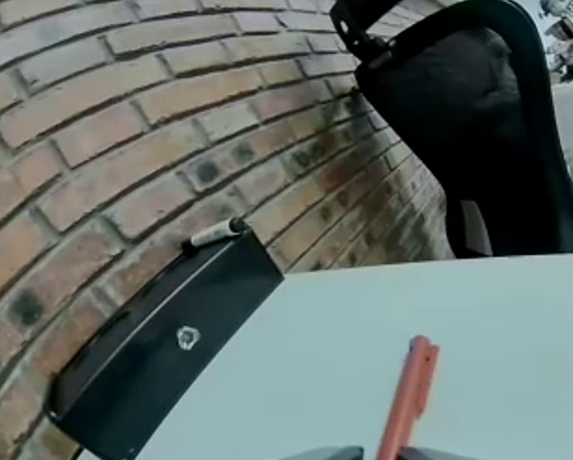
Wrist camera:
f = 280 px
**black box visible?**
yep

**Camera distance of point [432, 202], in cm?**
97.0 centimetres

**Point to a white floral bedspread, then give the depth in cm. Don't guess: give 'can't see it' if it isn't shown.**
can't see it

